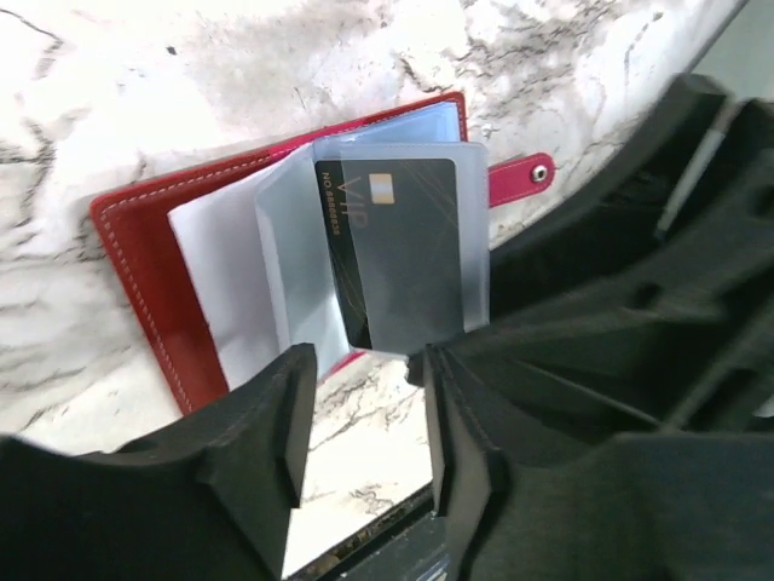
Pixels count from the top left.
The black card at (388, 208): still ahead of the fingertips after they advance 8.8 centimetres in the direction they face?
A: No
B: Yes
A
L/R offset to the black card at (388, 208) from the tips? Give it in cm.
0.6 centimetres right
